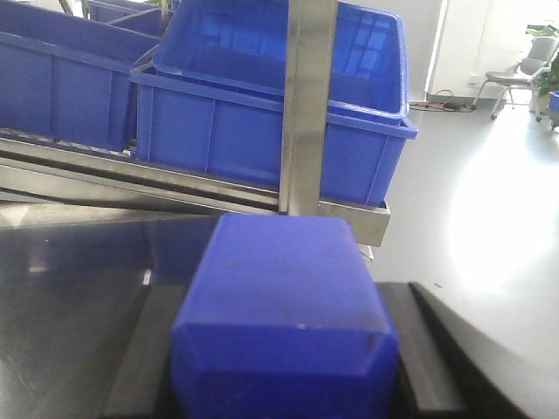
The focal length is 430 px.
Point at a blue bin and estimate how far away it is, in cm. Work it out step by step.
Location: (284, 332)
Endpoints: (177, 316), (388, 316)
Size in the image = 388 - 177 = 211 px
Actual size ≈ 3.8 cm
Depth = focal length · actual size / size in the image = 430 · 3.8 / 211 = 7.7 cm
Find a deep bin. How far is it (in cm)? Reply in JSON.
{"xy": [196, 127], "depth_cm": 70.7}
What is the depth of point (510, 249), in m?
2.196
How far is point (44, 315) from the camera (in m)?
0.468
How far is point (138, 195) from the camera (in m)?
0.709
